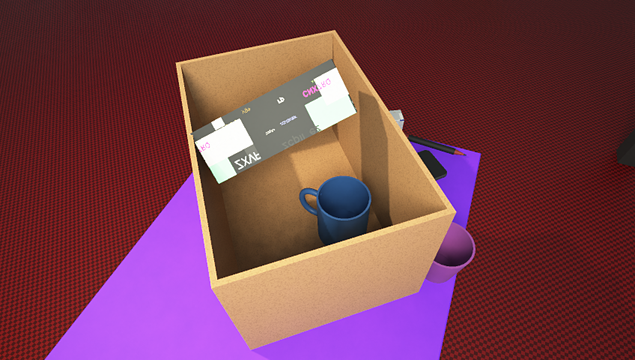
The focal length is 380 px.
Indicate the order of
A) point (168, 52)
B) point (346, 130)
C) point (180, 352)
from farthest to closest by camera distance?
point (168, 52) → point (346, 130) → point (180, 352)

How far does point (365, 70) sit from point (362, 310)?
63.72 inches

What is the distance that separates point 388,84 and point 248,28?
3.111 feet

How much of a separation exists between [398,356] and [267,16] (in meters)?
2.245

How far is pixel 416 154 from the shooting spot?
1.479ft

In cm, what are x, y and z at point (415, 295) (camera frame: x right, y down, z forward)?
(14.9, 17.4, 57.0)

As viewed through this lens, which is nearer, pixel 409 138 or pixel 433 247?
pixel 433 247

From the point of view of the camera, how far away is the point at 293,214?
2.172ft

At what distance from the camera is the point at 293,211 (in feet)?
2.185

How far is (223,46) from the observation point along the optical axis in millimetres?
2145

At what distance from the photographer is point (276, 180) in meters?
0.710

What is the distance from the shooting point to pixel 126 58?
2103 millimetres

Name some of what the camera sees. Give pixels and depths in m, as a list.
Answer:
- box (274,121): 0.482 m
- marker (433,145): 0.743 m
- mug (339,205): 0.649 m

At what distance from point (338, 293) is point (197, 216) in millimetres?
320

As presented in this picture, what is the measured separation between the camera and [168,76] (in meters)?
1.986

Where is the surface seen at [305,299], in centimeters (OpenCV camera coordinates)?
(-1.4, 14.3, 45.1)

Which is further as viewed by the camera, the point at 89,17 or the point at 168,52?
the point at 89,17

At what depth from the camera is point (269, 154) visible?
489mm
